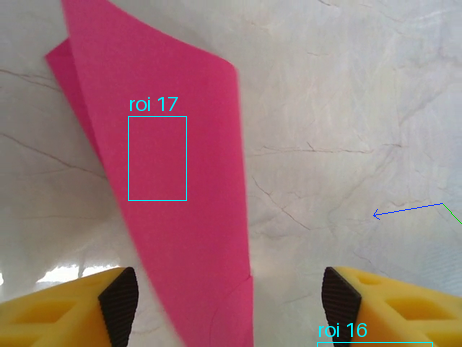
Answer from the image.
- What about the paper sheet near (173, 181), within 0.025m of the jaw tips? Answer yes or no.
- No.
